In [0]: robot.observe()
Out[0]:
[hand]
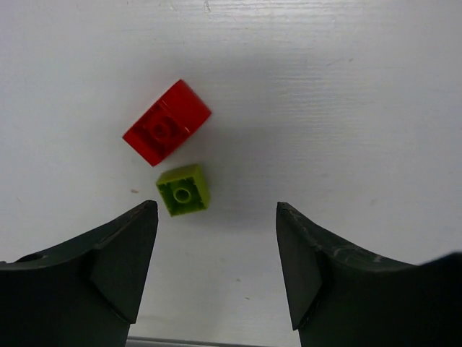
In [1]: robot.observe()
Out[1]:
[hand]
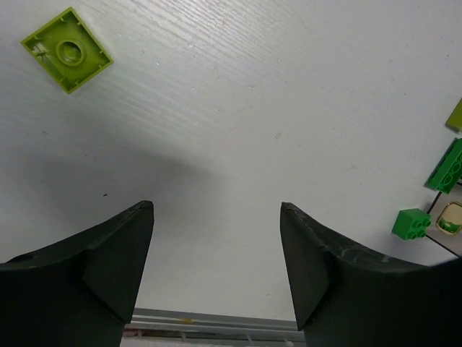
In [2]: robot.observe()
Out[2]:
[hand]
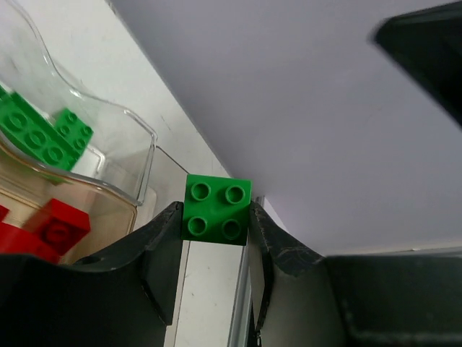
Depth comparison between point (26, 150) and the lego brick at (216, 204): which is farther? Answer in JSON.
{"answer": "point (26, 150)"}
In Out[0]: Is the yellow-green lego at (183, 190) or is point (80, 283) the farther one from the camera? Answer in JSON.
{"answer": "yellow-green lego at (183, 190)"}
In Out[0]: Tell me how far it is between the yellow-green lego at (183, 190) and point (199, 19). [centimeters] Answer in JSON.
{"answer_cm": 12.1}
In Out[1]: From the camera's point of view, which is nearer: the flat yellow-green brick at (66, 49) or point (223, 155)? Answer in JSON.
{"answer": "flat yellow-green brick at (66, 49)"}
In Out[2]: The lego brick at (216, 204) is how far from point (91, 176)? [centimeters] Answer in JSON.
{"answer_cm": 18.2}
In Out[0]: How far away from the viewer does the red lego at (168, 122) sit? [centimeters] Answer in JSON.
{"answer_cm": 19.2}
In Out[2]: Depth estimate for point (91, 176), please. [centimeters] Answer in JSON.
{"answer_cm": 26.8}
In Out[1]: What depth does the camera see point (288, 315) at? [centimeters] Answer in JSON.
{"answer_cm": 35.7}
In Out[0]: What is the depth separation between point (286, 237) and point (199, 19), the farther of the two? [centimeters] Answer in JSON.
{"answer_cm": 5.7}
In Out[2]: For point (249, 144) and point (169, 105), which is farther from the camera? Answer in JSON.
{"answer": "point (249, 144)"}
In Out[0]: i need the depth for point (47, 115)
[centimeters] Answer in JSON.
{"answer_cm": 21.9}
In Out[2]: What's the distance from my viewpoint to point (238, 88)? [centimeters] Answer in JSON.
{"answer_cm": 46.3}
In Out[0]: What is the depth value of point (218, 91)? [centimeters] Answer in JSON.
{"answer_cm": 19.9}
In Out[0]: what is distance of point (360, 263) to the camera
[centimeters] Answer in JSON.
{"answer_cm": 7.0}
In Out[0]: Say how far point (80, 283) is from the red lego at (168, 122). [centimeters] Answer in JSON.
{"answer_cm": 13.6}
